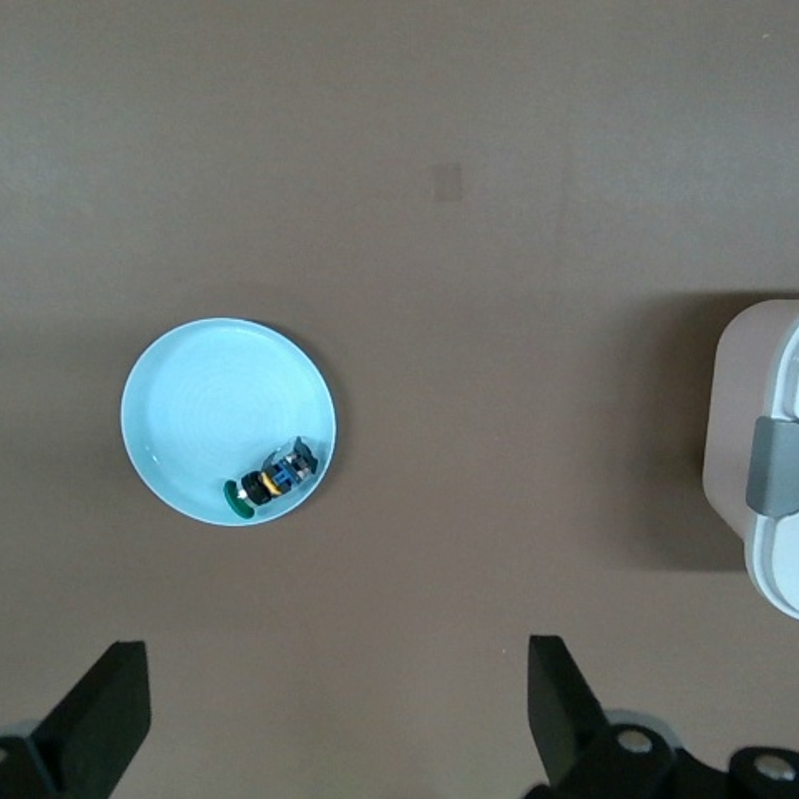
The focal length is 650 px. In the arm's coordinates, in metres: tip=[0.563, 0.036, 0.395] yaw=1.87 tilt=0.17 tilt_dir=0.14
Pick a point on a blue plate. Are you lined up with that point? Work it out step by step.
Blue plate: at (223, 390)
Spot straight below the gripper: (382, 361)
Offset right in the image ≈ -0.139 m
Offset up in the image ≈ -0.023 m
Image right, in the arm's axes = (cos(yaw), sin(yaw)) = (cos(1.87), sin(1.87)) = (-0.295, 0.956)
Image up, in the arm's axes = (-sin(yaw), cos(yaw)) = (-0.956, -0.295)
Move = offset right × image right + offset up × image up = -0.139 × (-0.295, 0.956) + (-0.023) × (-0.956, -0.295) = (0.063, -0.126) m
New position = tip + move = (0.563, 0.036) + (0.063, -0.126) = (0.626, -0.090) m
Length of the move = √(0.063² + (-0.126)²) = 0.141 m
Lined up (within 0.02 m)? 0.141 ≥ 0.02, so no
